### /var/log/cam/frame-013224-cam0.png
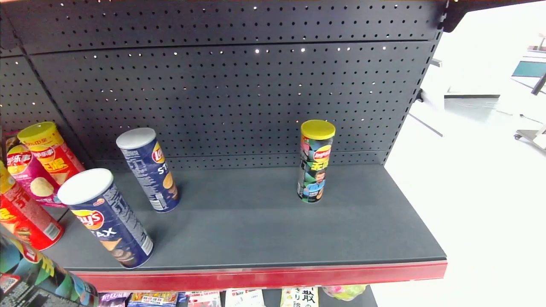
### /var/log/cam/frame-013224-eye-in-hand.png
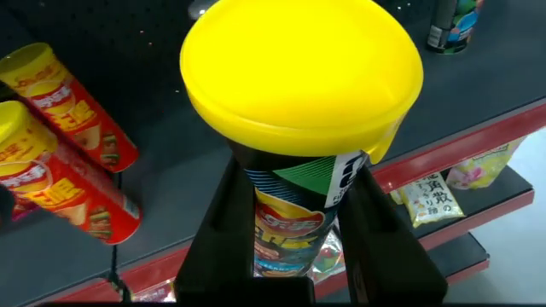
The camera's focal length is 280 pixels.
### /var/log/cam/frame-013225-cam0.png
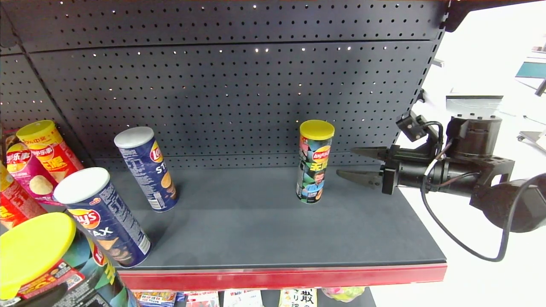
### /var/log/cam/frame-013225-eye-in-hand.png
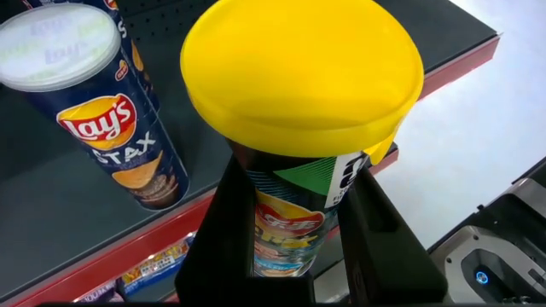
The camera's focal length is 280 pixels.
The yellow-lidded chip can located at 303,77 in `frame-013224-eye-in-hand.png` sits 6.6 cm from the camera.
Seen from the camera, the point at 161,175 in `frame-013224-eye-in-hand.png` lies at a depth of 45.7 cm.
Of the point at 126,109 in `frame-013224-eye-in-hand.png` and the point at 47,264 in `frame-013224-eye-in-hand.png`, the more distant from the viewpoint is the point at 126,109 in `frame-013224-eye-in-hand.png`.
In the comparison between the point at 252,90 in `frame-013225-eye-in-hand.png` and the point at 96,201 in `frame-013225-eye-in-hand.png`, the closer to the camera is the point at 252,90 in `frame-013225-eye-in-hand.png`.
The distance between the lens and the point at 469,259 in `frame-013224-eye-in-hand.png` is 101.3 cm.
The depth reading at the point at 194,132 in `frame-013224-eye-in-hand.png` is 50.6 cm.
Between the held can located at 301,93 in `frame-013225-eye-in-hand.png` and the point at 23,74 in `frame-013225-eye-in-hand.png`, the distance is 16.0 cm.
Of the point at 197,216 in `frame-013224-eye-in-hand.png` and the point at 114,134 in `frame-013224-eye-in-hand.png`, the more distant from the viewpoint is the point at 114,134 in `frame-013224-eye-in-hand.png`.
